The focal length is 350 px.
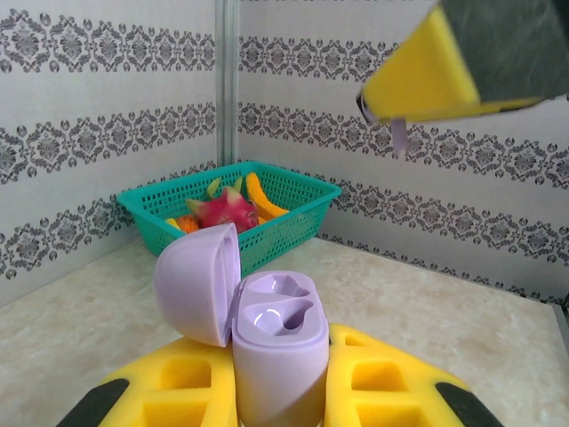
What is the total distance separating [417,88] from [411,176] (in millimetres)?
585

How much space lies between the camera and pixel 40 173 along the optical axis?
487mm

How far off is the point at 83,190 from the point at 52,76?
169 mm

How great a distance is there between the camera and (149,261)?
605 mm

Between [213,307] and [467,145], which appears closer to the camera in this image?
[213,307]

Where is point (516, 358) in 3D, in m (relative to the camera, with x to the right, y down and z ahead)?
(0.309, 0.184, 0.448)

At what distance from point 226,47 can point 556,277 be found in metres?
0.771

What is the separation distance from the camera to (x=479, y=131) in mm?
593

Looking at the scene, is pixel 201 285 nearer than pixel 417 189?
Yes

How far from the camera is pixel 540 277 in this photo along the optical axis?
62.3 centimetres

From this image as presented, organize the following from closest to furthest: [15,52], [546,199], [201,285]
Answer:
1. [201,285]
2. [15,52]
3. [546,199]

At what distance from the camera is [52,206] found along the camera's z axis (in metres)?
0.512

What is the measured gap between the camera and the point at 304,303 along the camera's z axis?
7.7 centimetres

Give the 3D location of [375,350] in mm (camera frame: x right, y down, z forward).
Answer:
(21, 29, 74)

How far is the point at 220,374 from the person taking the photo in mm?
69

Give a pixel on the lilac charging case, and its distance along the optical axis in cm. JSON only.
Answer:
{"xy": [277, 342], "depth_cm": 6.6}

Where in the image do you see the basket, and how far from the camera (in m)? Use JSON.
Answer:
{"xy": [293, 227], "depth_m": 0.619}

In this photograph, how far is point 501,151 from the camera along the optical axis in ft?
1.928

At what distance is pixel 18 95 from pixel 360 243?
2.121ft
